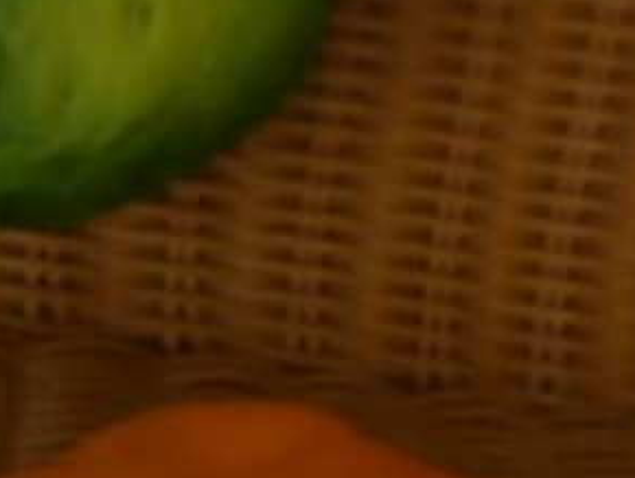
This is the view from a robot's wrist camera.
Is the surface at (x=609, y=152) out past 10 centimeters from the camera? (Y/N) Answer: Y.
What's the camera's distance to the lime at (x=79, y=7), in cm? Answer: About 19.2 centimeters.
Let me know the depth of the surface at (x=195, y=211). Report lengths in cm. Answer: About 24.5 centimeters.
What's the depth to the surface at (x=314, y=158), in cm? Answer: About 24.6 centimeters.
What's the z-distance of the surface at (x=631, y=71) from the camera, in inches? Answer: About 9.9 inches.
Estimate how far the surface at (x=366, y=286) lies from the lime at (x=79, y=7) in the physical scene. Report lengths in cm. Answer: About 8.4 centimeters.
